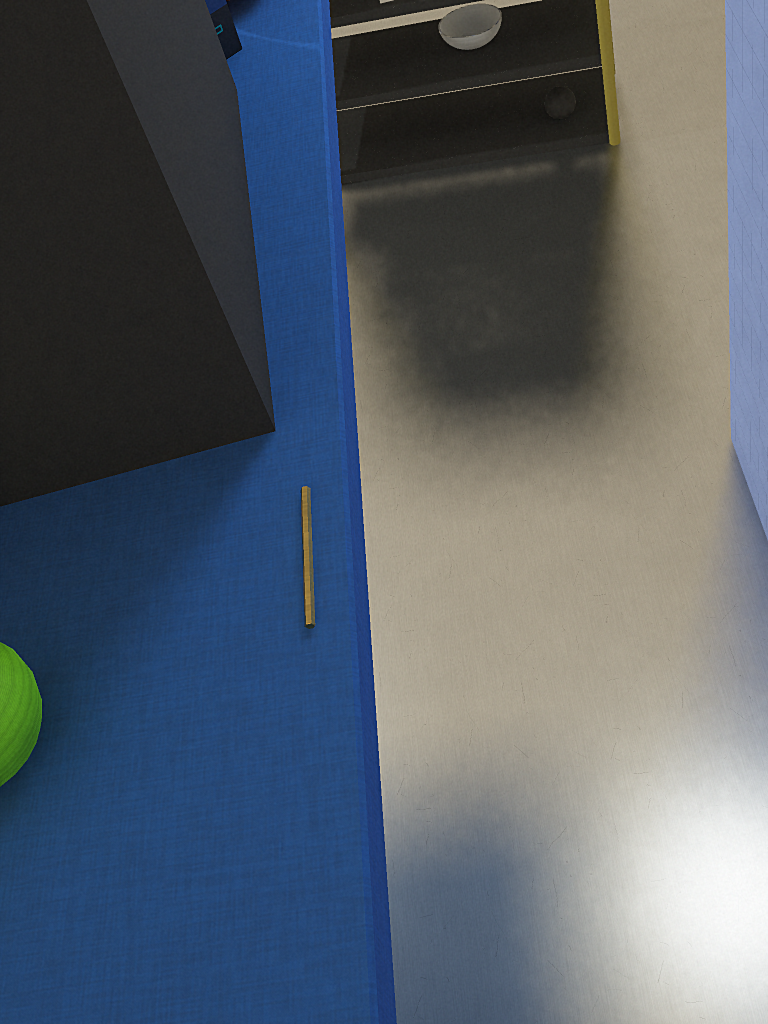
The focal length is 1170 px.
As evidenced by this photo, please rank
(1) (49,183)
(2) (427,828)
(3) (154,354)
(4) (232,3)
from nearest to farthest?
1. (1) (49,183)
2. (3) (154,354)
3. (4) (232,3)
4. (2) (427,828)

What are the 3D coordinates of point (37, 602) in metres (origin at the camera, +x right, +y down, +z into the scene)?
(-0.141, 0.037, 0.475)

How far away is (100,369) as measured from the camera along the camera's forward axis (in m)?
0.47

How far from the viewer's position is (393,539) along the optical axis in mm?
1647

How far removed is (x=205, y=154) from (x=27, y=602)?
0.688 ft

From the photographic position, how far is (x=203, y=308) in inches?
17.86

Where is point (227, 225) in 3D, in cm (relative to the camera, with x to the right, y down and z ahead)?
(-7.0, -12.9, 52.6)

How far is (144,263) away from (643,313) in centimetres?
148.7

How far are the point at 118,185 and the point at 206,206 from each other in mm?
76

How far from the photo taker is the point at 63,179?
0.41 meters

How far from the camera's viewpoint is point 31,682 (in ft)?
1.35

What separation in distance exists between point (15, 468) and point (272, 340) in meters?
0.13

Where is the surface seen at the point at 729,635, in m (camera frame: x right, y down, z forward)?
(0.422, 0.151, 1.426)

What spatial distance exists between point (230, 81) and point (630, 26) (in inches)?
75.55

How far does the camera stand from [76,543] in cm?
49.2

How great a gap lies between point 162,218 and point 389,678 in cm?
112.9

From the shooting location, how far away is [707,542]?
4.989 ft

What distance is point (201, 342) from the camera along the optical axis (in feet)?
1.53

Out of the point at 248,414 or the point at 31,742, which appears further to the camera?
the point at 248,414

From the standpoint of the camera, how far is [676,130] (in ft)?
6.90

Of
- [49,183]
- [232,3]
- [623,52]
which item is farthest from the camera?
[623,52]

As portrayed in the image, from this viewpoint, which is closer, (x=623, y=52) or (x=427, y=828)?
(x=427, y=828)

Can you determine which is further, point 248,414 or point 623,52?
point 623,52
